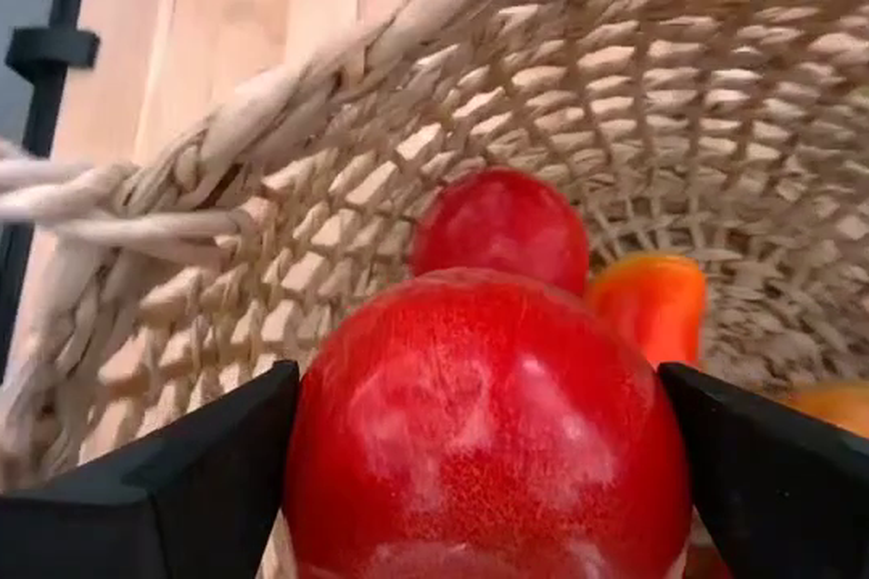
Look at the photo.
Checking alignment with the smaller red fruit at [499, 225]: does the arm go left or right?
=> right
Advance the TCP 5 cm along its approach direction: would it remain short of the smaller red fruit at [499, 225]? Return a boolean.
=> true
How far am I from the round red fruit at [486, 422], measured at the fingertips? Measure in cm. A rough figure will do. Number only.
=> 3
